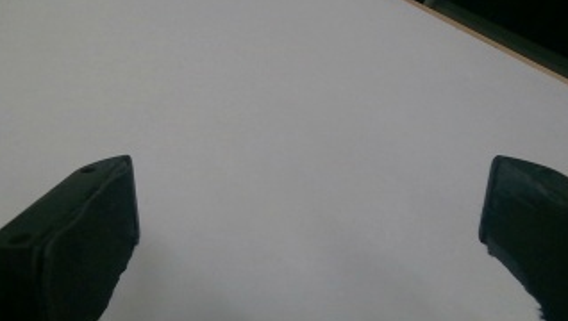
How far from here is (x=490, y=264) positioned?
0.587ft

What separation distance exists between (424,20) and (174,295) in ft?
1.249

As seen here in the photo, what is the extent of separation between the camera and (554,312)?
7.4 cm

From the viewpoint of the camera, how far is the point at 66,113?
16.5 centimetres

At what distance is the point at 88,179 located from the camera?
79 millimetres

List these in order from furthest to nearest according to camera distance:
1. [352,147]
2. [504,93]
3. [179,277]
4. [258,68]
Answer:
[504,93]
[258,68]
[352,147]
[179,277]

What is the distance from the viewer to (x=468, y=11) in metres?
1.534

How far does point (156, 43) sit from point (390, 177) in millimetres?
153

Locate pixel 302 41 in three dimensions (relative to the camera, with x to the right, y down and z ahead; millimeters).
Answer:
(14, -88, 284)

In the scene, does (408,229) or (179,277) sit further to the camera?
(408,229)

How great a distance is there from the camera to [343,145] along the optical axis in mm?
212

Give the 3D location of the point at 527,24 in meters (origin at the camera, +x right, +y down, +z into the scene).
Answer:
(0.926, -0.520, 1.464)

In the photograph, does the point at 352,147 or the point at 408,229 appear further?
the point at 352,147

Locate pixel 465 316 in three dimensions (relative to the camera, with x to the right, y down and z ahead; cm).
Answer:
(7.2, 6.2, 15.7)

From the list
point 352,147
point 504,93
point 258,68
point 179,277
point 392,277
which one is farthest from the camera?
point 504,93

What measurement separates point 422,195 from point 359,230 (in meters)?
0.051

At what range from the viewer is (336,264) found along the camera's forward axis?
0.155 metres

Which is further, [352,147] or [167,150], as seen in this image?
[352,147]

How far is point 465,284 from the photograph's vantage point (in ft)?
0.552

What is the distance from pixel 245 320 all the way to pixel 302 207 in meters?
0.057

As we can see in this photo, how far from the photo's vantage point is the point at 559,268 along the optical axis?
2.87 inches

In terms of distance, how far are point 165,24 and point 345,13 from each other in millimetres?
175
